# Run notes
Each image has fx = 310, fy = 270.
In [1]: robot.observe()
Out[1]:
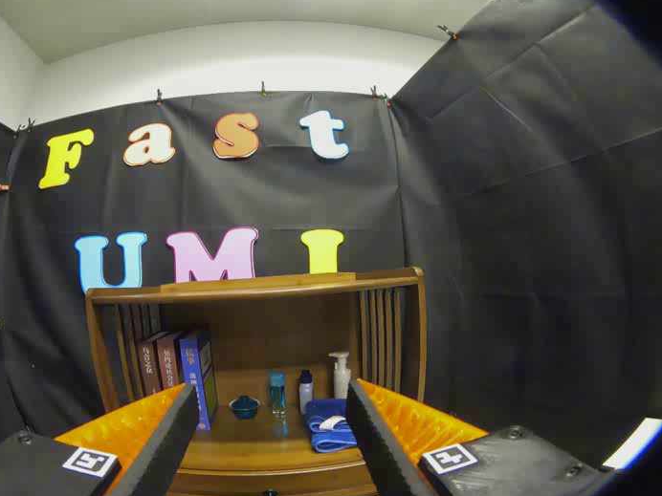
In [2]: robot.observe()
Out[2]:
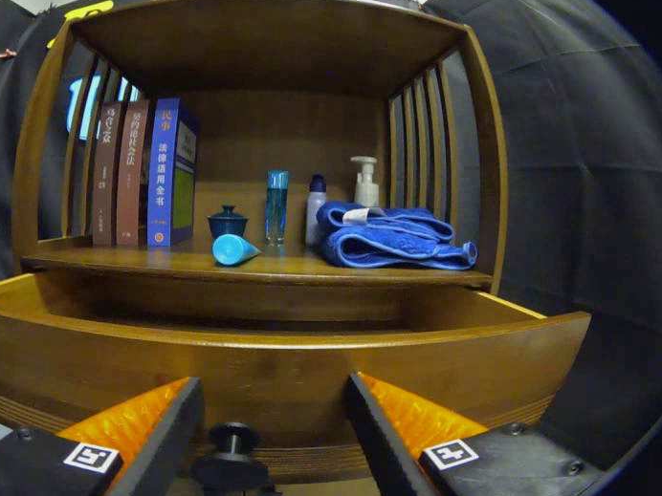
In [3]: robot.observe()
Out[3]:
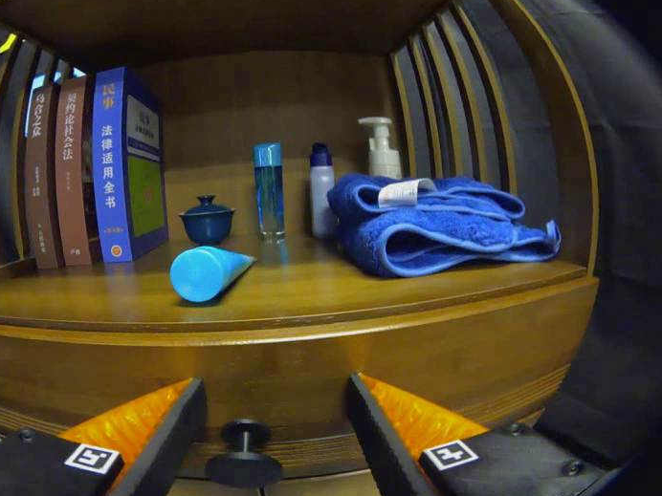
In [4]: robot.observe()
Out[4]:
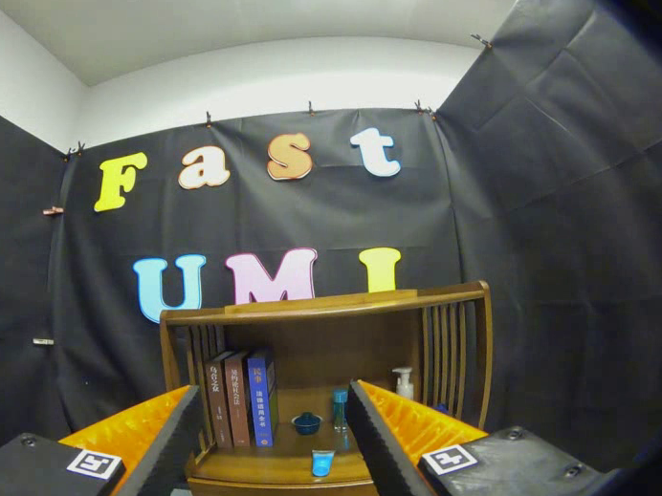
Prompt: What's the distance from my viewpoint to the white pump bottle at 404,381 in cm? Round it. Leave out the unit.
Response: 70

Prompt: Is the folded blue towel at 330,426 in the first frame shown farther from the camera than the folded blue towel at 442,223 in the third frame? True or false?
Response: True

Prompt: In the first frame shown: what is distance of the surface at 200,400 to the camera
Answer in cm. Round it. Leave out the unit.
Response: 58

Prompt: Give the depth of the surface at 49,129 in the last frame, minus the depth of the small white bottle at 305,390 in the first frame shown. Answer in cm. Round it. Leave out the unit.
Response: 84

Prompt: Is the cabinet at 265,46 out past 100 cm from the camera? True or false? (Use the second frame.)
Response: False

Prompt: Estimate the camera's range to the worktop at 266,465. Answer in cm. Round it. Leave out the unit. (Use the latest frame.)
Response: 50

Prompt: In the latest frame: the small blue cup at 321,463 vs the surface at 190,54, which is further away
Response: surface at 190,54

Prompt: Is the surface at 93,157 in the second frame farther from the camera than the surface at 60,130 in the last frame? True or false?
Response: False

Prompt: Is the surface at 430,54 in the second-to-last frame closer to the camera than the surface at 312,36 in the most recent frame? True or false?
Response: True

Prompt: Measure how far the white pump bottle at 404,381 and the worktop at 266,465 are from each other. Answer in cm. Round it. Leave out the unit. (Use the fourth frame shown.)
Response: 40

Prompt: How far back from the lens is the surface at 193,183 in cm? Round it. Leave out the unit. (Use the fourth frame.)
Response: 130

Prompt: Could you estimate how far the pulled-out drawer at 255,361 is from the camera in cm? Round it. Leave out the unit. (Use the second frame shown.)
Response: 14

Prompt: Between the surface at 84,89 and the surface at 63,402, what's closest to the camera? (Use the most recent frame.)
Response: surface at 63,402

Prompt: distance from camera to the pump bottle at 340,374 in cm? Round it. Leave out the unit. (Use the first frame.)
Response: 71

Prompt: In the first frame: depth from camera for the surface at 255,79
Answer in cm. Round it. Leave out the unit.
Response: 170

